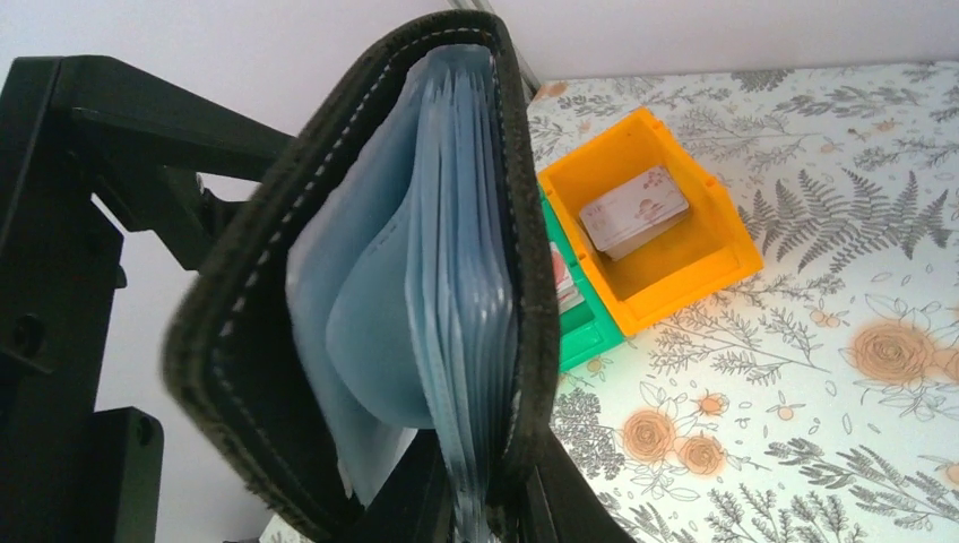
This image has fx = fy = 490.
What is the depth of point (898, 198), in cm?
36.6
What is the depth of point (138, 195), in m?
0.123
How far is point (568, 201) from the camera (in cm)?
48.8
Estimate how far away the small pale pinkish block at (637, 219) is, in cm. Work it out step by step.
True span ≈ 6.2 cm
Endpoints: (618, 186), (650, 240)
Apparent span = √((650 − 618)² + (240 − 186)²) = 63 px
Distance from the camera = focal length × true span ÷ apparent span = 490 × 6.2 ÷ 63 = 48.2 cm
